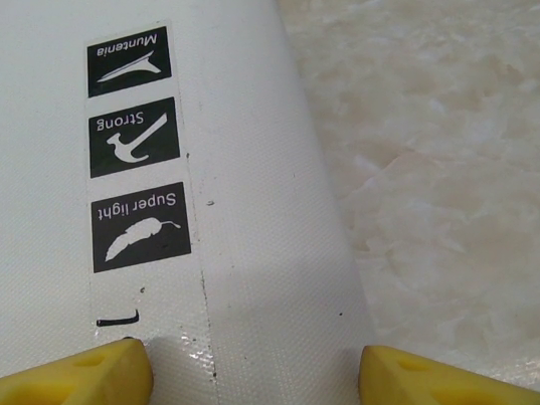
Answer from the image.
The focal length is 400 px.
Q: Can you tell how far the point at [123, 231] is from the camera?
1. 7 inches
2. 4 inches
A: 2.
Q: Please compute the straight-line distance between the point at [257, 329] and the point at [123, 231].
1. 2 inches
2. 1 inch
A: 1.
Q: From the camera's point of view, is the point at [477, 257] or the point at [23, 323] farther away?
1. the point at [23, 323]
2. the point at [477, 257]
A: 2.
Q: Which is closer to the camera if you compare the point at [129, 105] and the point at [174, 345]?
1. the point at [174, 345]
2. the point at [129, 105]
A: 1.
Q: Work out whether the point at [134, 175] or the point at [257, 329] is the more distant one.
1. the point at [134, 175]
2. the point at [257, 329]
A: 1.
